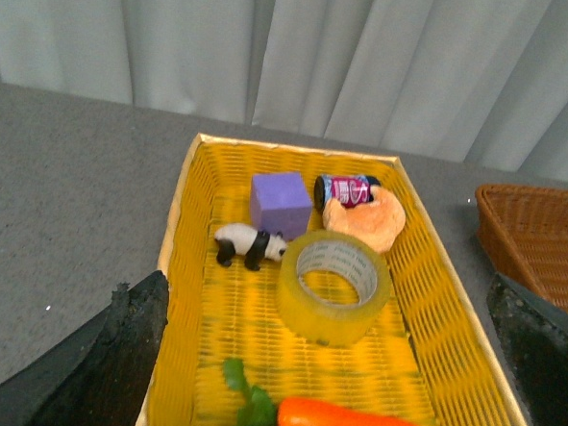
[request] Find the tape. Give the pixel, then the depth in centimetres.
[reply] x=333, y=287, 42.3 cm
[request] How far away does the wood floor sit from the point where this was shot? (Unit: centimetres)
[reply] not visible
